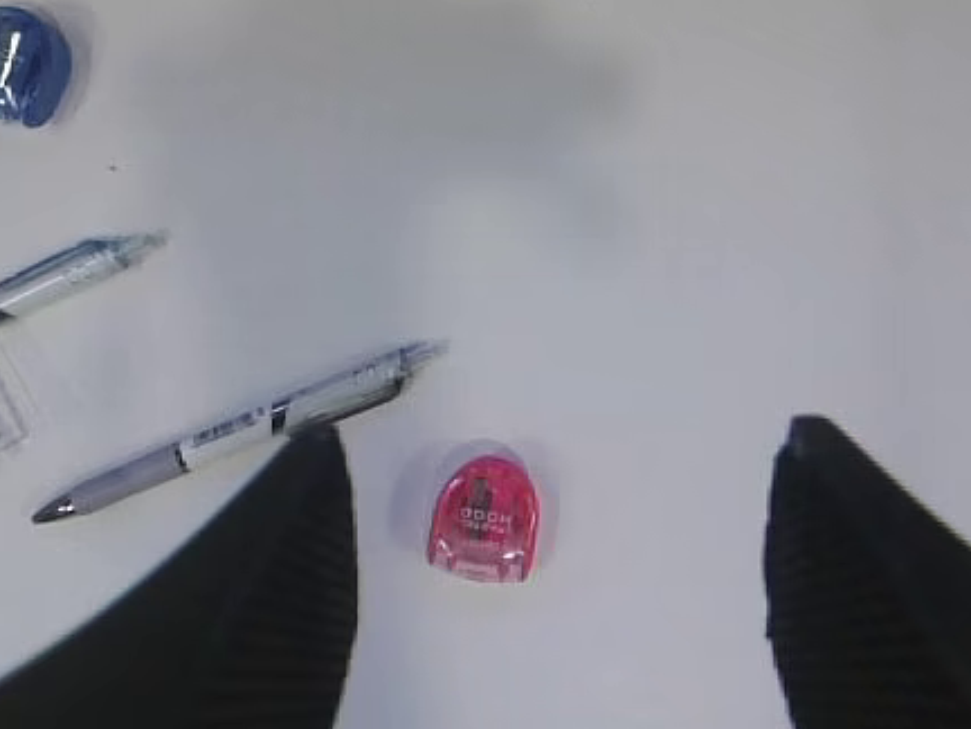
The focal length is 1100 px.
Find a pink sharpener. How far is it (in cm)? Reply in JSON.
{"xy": [486, 514], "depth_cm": 37.8}
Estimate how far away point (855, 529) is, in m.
0.092
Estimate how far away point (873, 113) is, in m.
0.417
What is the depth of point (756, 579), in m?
0.393
